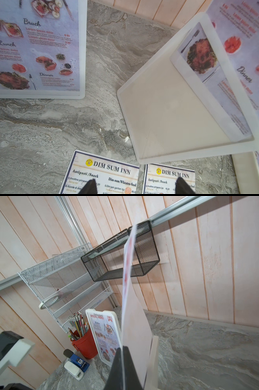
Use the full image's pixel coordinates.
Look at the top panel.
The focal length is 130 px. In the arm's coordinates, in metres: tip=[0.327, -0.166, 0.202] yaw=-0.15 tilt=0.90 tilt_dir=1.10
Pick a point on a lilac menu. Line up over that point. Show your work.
Lilac menu: pixel (18, 46)
Going straight down, the gripper lands at: (100, 170)
Error right in the image ~ -0.134 m
Error up in the image ~ 0.149 m
Image right, in the arm's axes = (cos(yaw), sin(yaw)) = (cos(-0.15), sin(-0.15)) = (0.989, -0.149)
Image up, in the arm's axes = (-sin(yaw), cos(yaw)) = (0.149, 0.989)
Move = error right * image right + error up * image up = -0.134 * (0.989, -0.149) + 0.149 * (0.149, 0.989) = (-0.110, 0.167) m
New position = tip + move = (0.327, -0.166) + (-0.110, 0.167) = (0.217, 0.001) m
Distance to move = sqrt((-0.110)**2 + 0.167**2) = 0.200 m
Lined up before moving (within 0.02 m)? 0.200 >= 0.02, so no
